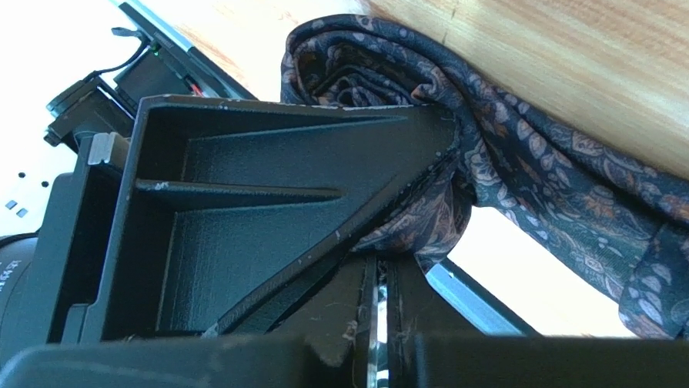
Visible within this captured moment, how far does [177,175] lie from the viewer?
13.5 centimetres

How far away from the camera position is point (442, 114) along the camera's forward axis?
0.411 ft

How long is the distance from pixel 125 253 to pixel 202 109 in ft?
0.135

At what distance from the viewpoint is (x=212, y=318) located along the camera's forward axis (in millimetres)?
118

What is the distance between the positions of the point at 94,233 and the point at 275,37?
12.7 centimetres

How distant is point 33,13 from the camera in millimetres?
727

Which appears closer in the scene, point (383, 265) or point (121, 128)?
point (383, 265)

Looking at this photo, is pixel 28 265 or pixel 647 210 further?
pixel 28 265

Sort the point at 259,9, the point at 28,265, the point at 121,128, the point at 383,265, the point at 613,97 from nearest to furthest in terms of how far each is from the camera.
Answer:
the point at 613,97, the point at 383,265, the point at 28,265, the point at 259,9, the point at 121,128

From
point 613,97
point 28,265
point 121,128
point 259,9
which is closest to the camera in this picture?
point 613,97

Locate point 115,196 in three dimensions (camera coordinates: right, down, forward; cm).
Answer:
(-6.2, 0.1, 14.2)

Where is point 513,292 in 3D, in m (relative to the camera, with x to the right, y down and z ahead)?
(0.086, 0.050, 0.245)

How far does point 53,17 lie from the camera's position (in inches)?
28.78

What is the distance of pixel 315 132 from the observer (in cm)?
13.2

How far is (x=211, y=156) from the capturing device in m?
0.137

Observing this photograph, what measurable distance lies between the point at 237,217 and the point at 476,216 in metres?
0.107

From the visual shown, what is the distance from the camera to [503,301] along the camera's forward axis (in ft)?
0.906

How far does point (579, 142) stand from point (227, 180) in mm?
86

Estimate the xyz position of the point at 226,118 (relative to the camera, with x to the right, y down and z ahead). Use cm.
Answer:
(-3.1, -2.0, 13.5)

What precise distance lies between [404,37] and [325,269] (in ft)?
0.201

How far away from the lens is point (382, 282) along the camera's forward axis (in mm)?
105

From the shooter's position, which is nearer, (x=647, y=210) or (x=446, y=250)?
(x=647, y=210)
